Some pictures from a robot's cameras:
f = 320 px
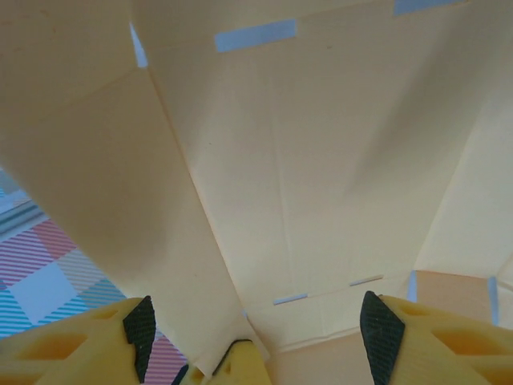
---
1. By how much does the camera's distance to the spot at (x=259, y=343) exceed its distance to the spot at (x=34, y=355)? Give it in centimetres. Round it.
13cm
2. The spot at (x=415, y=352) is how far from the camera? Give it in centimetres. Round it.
6cm
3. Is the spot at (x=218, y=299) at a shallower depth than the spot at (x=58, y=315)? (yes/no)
yes
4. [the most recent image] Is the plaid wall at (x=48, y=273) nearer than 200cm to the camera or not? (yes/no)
yes
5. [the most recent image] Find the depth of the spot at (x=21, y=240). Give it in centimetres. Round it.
63cm
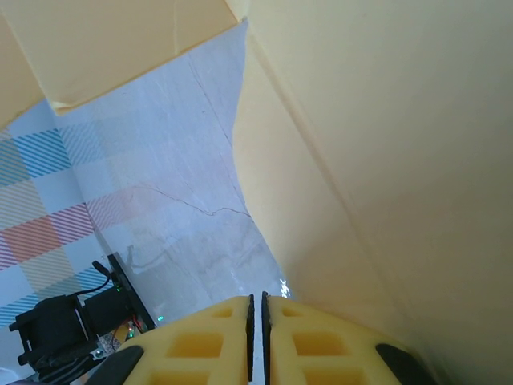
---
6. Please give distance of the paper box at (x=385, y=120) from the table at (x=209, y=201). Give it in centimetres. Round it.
8cm
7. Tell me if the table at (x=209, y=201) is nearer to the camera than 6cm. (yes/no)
no
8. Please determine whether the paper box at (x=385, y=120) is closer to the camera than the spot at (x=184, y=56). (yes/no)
yes
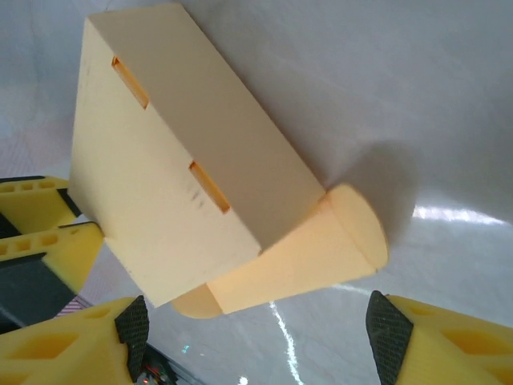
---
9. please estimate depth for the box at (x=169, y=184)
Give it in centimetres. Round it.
12cm
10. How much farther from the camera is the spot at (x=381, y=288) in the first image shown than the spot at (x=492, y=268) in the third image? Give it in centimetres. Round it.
9cm
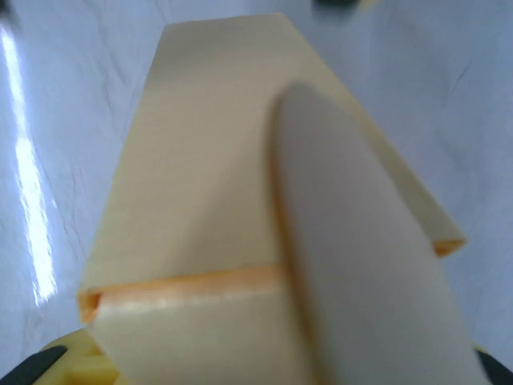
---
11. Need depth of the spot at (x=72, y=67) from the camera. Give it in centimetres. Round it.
19cm
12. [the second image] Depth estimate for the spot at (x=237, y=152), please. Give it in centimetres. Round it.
9cm
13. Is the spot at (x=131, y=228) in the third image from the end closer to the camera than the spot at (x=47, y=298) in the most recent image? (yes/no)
no
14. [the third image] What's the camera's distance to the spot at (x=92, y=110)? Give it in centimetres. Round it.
14cm
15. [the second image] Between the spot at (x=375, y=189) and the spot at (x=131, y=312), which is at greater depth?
the spot at (x=131, y=312)
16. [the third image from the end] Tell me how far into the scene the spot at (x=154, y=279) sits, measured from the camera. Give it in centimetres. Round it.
30cm
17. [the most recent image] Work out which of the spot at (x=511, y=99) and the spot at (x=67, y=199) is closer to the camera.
the spot at (x=67, y=199)
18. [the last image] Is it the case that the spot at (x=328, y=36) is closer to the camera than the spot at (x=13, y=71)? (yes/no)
no
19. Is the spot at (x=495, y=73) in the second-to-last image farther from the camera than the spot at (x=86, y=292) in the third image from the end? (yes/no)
no
